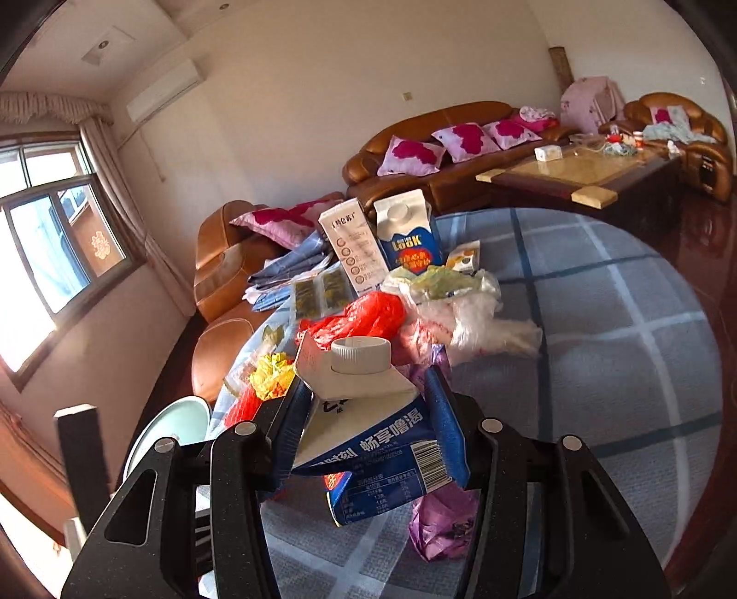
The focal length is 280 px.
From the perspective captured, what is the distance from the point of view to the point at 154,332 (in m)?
1.887

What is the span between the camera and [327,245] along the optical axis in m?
1.171

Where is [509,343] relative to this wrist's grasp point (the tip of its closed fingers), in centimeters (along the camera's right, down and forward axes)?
(10.5, -0.7, 5.9)

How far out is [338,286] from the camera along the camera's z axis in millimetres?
443

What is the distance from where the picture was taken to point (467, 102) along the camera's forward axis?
7.675 ft

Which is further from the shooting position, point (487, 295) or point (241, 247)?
point (241, 247)

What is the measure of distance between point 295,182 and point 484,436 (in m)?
2.771

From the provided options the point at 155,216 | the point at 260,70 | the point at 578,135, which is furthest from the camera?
the point at 155,216

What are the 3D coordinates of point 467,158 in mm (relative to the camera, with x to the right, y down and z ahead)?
(826, -1157, 1970)

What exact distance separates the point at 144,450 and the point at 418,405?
0.495 metres

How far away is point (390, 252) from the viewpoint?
1.236ft

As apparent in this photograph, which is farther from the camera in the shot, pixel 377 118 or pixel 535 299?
pixel 377 118

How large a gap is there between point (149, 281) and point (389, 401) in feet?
9.083

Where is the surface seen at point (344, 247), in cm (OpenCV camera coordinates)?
(-2.4, -6.9, 34.9)

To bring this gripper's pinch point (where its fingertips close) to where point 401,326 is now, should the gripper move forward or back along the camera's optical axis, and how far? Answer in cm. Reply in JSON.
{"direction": "forward", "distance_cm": 11.7}

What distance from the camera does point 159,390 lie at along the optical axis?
5.360ft

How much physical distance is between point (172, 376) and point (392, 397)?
2.362 m

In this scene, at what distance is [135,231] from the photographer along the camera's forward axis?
1.921 metres

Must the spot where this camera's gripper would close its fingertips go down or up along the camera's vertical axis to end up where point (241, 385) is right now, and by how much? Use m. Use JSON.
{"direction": "down", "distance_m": 0.063}

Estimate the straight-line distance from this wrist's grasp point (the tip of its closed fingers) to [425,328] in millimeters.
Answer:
103

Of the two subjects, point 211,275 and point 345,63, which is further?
point 345,63

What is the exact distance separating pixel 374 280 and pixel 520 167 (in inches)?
51.42

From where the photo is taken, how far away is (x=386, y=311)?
0.251 m

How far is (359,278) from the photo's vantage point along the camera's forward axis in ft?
1.221

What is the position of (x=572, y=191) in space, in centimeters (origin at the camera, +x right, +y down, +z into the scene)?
(75.3, -40.1, 77.0)

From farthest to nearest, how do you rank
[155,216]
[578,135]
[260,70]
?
[155,216] > [260,70] > [578,135]

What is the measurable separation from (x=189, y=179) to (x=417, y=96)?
2398mm
